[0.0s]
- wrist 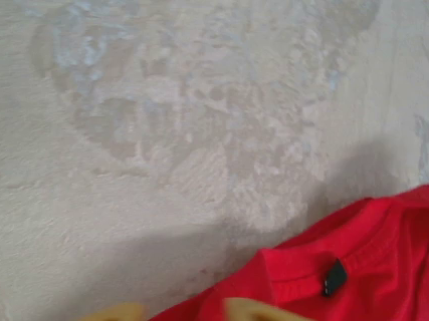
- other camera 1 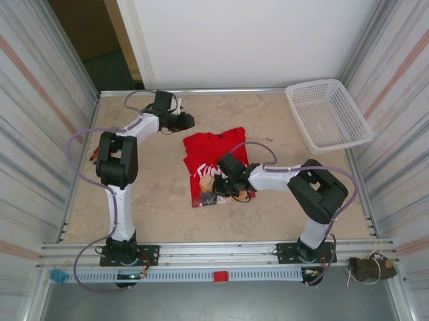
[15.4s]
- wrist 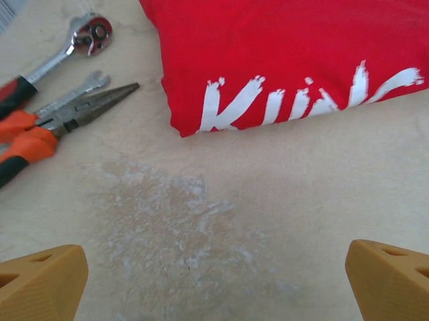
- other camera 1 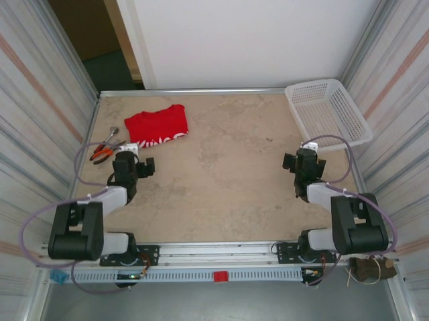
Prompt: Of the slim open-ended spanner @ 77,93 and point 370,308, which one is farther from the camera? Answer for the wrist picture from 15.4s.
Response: The slim open-ended spanner @ 77,93 is farther.

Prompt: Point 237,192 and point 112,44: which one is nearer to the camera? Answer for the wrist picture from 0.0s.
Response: Point 112,44, it seems.

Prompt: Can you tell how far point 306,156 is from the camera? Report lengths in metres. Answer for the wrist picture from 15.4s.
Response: Roughly 0.171 m.

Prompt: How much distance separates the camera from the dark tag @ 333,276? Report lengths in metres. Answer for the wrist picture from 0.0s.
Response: It's about 0.200 m away.

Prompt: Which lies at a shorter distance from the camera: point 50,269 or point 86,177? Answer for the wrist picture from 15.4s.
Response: Point 50,269 sits closer.

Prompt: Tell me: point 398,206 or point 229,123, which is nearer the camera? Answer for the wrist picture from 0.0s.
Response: Closer: point 229,123

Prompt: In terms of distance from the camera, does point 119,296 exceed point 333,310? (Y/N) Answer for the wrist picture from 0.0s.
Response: N

